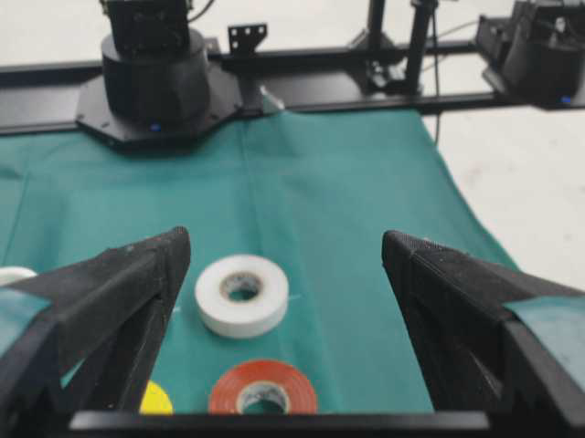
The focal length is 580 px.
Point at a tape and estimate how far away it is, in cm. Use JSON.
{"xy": [242, 289], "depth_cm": 50.2}
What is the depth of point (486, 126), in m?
2.12
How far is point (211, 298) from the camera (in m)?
0.47
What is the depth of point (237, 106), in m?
0.72
